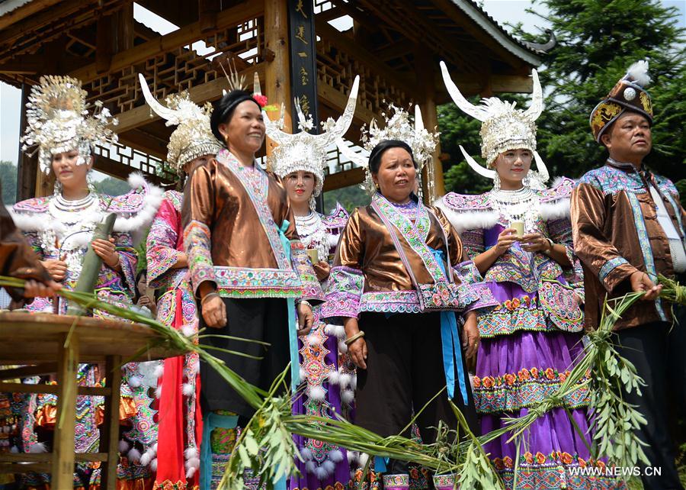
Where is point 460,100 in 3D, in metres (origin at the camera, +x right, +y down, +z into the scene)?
(0.82, -1.01, 5.89)

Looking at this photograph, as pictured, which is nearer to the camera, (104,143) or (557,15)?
(104,143)

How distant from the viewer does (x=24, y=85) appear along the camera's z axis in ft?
35.1

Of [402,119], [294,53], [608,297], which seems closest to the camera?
[608,297]

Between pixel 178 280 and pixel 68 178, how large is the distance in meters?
0.87

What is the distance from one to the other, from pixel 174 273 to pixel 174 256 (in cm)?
14

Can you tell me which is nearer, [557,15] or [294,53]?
[294,53]

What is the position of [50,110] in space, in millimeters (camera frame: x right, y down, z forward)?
(-1755, -808, 5074)

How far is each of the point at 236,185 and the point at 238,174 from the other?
82 mm

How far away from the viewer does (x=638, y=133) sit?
15.7 ft

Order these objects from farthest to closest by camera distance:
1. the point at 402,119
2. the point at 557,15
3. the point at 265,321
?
the point at 557,15 → the point at 402,119 → the point at 265,321

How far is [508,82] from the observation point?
35.3 ft

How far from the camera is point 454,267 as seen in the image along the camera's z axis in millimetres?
4605

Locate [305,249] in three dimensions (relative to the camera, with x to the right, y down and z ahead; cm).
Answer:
(-19, 2, 430)

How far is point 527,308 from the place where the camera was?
16.4 feet

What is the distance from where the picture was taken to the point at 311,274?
13.7 feet

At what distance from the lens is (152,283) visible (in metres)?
4.89

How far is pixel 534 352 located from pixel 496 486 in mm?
1627

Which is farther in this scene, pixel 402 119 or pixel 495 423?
pixel 402 119

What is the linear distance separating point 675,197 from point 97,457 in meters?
3.47

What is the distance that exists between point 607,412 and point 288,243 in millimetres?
1631

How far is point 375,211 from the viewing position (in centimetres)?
464

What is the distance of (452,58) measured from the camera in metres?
10.8
